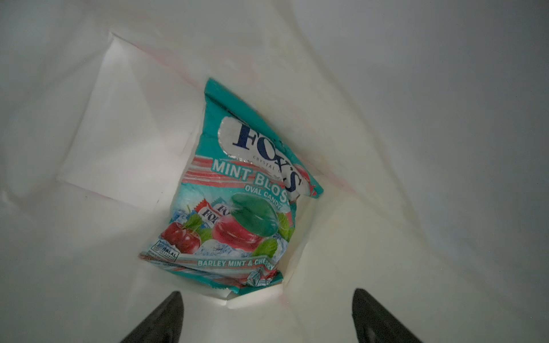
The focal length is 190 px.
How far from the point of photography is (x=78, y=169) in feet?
0.512

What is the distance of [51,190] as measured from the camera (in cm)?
14.1

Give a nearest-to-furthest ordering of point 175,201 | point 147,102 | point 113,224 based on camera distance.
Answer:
point 113,224
point 175,201
point 147,102

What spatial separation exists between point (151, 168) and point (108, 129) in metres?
0.052

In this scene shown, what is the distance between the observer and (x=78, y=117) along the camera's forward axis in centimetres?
17.2

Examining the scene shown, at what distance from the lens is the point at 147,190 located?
178 millimetres

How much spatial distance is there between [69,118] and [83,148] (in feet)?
0.097

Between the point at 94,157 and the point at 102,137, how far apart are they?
0.071 feet

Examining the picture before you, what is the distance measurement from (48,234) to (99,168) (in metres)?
0.057

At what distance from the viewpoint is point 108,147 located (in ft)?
0.577

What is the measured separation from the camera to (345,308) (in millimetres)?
235

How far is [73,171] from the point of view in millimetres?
154

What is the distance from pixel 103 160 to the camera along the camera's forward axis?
6.67 inches

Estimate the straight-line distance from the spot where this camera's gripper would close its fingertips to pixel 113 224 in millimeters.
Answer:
139

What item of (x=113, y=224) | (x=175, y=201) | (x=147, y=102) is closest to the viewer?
(x=113, y=224)

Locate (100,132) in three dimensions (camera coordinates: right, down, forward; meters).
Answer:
(-0.154, -0.044, 0.177)

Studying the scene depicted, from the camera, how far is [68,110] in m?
0.169

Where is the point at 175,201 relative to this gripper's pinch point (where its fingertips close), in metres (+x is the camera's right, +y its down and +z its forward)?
(-0.089, -0.034, 0.090)

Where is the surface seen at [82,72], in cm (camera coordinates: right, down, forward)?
(-18.2, -10.3, 18.9)

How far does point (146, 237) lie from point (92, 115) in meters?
0.120

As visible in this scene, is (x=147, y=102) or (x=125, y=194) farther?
(x=147, y=102)

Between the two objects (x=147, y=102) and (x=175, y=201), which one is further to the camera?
(x=147, y=102)

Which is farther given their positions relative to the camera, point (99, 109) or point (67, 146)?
point (99, 109)

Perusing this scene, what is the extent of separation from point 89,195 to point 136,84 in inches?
5.05

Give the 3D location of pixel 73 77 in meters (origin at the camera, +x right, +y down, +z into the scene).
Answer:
(-0.184, -0.095, 0.182)
